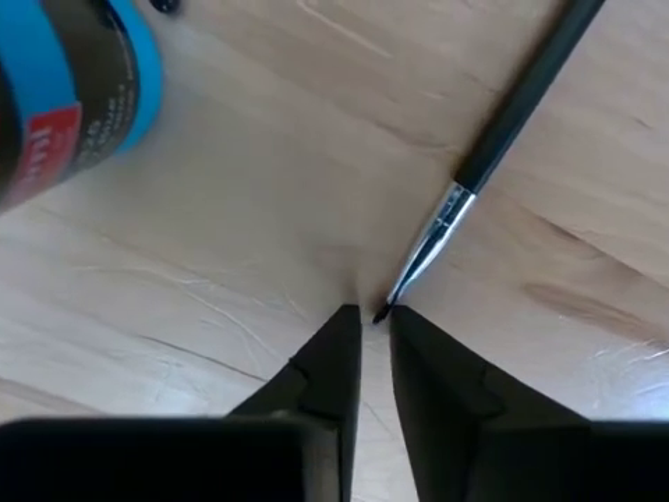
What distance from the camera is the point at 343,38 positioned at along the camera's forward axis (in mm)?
77

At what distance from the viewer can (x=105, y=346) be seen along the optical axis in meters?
0.095

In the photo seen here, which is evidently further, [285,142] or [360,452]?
[360,452]

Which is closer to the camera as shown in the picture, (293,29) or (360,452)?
(293,29)

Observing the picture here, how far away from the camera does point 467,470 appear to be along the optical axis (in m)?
0.061

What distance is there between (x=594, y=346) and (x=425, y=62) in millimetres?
79

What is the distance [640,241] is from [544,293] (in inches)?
0.93

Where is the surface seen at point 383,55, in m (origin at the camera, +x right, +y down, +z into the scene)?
(0.009, -0.034, 0.079)

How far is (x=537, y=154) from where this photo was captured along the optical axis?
0.291 ft

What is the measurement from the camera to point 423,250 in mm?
94

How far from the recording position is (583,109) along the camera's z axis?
0.283 ft

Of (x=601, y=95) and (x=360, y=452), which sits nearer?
(x=601, y=95)

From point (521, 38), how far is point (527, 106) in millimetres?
12

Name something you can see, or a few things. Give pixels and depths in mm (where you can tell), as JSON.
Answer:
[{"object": "blue-labelled bottle", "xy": [20, 112]}, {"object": "thin dark brush", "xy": [512, 116], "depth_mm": 85}, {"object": "wooden table", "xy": [243, 209], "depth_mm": 87}]

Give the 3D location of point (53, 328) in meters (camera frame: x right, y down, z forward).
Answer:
(-0.058, 0.016, 0.092)

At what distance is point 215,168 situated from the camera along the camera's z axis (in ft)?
0.274

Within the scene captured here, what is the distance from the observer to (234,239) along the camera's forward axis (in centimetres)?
8.9

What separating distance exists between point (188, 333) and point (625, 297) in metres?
0.099
